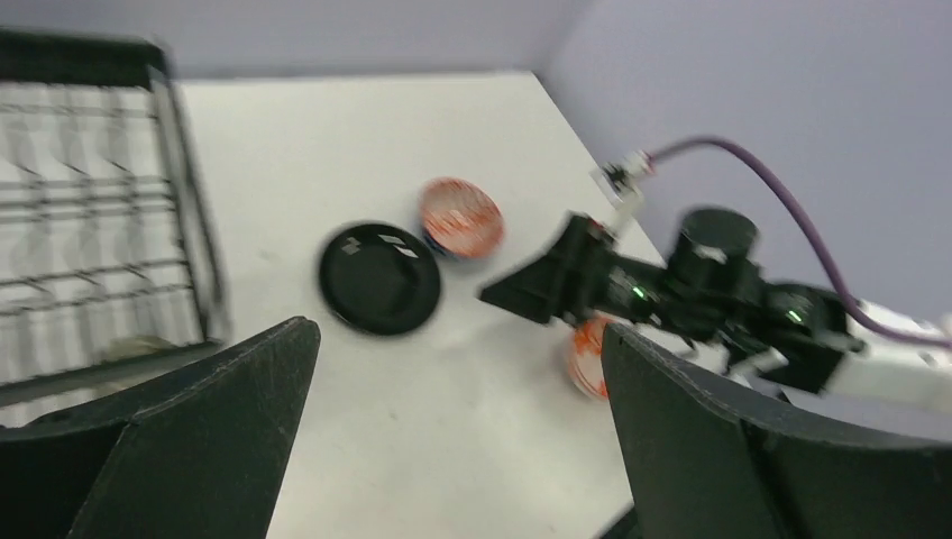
If x were measured leftward from the right edge, which of the dish rack at x=110, y=272 and the image centre would have the higher x, the centre or the object?
A: the object
B: the centre
Answer:
A
Suppose the image is mirrored across its vertical midline. Is the dish rack at x=110, y=272 then right or left of centre?
A: right
B: left
Answer:
A
